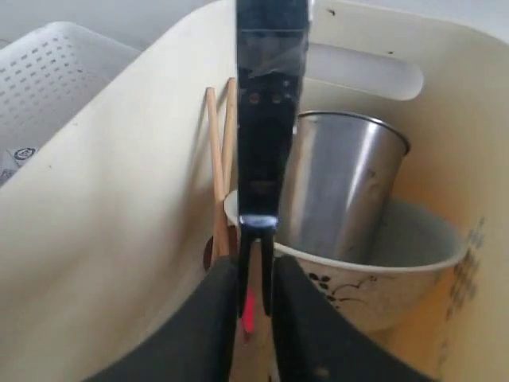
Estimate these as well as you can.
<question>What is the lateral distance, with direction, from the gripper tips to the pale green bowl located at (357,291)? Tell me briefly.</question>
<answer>Best guess: 1.7 inches to the right.</answer>
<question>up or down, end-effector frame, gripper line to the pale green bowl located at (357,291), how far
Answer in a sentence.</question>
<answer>Go 1.1 inches down.</answer>
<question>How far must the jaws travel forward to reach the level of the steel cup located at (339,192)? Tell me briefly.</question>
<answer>Still 3.7 inches.</answer>
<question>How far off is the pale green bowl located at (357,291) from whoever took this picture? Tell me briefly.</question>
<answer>6.4 inches from the camera.</answer>
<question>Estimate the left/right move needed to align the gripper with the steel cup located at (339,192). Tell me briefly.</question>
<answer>Approximately 1.8 inches to the right.</answer>
